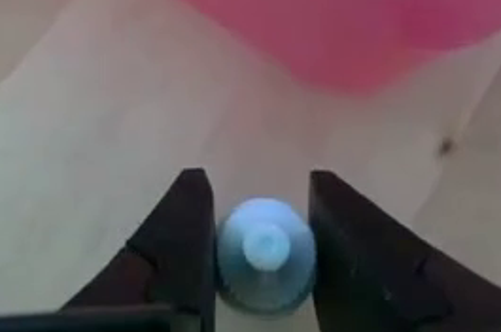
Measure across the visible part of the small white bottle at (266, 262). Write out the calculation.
Actual size ≈ 1.7 cm
Edges: (266, 199), (266, 315)
Size in pixels = 315 - 199 = 116 px
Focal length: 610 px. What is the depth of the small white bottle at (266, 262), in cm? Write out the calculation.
Depth = focal length × actual size / size in pixels = 610 × 1.7 / 116 = 8.9 cm
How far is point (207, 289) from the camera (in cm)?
6.7
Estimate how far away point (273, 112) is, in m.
0.14
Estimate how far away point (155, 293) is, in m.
0.06
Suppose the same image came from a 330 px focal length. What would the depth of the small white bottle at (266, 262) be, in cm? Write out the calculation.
Depth = focal length × actual size / size in pixels = 330 × 1.7 / 116 = 4.8 cm
